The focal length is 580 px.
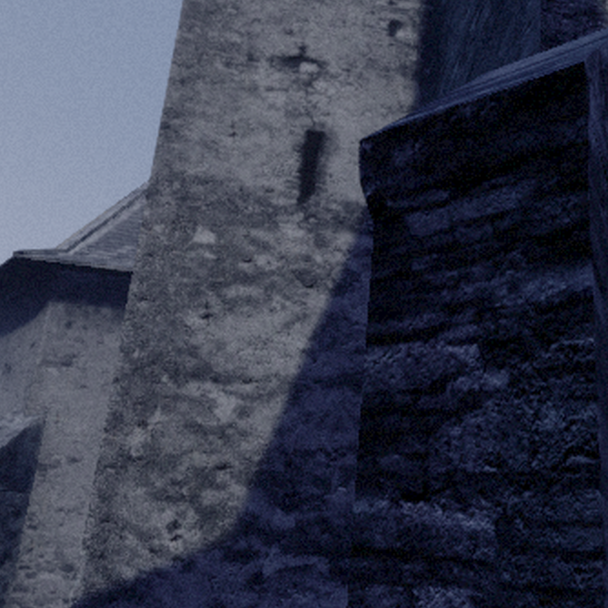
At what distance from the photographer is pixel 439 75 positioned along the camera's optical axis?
18.3ft

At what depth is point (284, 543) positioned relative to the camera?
4.26m

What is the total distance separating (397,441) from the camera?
4.97 ft

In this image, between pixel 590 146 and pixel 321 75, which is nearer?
pixel 590 146

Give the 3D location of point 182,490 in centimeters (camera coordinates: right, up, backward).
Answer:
(-92, -144, -437)

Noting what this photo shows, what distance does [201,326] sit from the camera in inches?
193

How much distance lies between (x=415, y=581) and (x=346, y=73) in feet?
18.1

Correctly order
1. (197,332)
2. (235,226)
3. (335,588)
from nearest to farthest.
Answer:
(335,588)
(197,332)
(235,226)

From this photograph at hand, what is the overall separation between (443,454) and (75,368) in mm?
8361

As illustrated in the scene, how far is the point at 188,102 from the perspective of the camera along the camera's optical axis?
18.8ft

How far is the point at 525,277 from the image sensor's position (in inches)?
58.7

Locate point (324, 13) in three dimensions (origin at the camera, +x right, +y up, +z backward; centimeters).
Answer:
(24, 284, -629)

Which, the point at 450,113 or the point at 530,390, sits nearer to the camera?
the point at 530,390

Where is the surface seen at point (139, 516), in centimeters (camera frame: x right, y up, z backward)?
(-122, -160, -427)

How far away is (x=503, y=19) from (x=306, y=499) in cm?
354

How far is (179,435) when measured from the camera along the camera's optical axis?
453cm

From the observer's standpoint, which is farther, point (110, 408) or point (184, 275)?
point (184, 275)

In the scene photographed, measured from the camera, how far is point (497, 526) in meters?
1.27

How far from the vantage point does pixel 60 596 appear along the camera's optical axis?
25.3 ft

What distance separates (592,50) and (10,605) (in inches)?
352

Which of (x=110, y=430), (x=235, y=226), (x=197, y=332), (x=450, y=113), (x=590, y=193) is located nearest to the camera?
(x=590, y=193)

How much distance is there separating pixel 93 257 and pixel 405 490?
8.83m

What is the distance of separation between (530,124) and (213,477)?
361 cm
